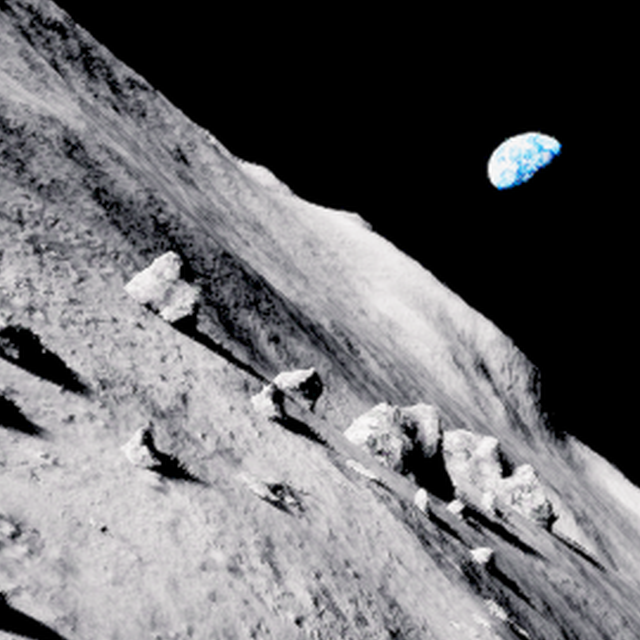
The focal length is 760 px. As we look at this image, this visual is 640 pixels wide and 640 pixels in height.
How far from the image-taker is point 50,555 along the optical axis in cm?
1581

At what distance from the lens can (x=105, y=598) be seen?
1549 centimetres

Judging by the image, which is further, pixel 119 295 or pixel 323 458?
pixel 119 295

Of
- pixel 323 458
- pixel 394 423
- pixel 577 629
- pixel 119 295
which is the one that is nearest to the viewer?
pixel 323 458

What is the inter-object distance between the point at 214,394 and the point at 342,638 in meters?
24.8

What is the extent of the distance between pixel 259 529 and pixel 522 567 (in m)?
47.7

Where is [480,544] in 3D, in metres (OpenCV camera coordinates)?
(12.05, 17.80, 63.21)

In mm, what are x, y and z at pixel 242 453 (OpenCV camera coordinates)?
(-4104, 6854, 38474)

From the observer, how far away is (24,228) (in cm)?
5255

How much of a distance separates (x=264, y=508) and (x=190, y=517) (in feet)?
22.8

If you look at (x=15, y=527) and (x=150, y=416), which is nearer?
(x=15, y=527)

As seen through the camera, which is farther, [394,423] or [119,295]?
[394,423]

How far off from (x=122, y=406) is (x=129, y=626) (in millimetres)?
18968

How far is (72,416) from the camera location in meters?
27.9

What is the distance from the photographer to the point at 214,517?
2655 centimetres

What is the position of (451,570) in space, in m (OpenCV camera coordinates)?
(6.81, 13.73, 43.38)

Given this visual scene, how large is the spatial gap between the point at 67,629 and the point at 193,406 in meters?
27.7

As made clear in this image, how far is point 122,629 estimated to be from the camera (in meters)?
14.6

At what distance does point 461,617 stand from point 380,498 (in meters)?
14.2

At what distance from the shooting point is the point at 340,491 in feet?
139

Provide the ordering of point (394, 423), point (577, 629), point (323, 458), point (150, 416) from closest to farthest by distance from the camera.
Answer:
point (150, 416) → point (323, 458) → point (577, 629) → point (394, 423)

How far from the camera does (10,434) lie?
22.1 m

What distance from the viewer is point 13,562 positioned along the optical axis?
47.3 feet
